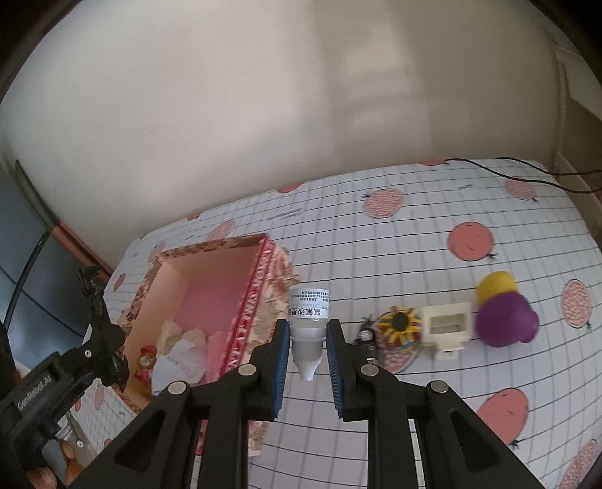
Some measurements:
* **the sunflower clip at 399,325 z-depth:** 179 millimeters
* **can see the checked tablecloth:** Yes
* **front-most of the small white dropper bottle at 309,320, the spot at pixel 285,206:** The small white dropper bottle at 309,320
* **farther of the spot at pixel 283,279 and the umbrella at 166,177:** Not in the image
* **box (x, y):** 211,297
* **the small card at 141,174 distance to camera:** No small card in view
